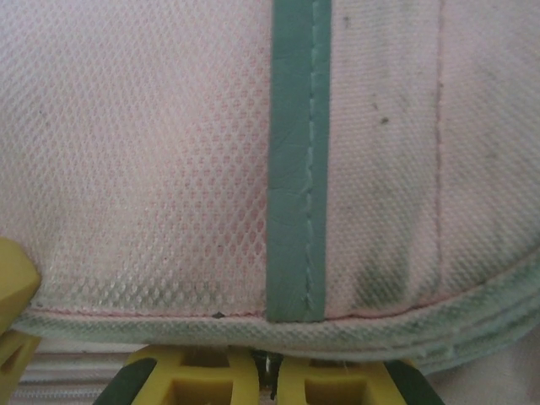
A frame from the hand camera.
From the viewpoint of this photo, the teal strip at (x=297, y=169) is 2.5 in away.
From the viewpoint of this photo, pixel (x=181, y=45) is 2.8 in away.
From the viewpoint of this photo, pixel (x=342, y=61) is 2.5 in away.
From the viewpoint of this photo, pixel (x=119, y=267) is 2.6 in away.
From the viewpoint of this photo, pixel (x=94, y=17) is 2.9 in away.
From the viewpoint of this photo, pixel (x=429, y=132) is 2.5 in away.
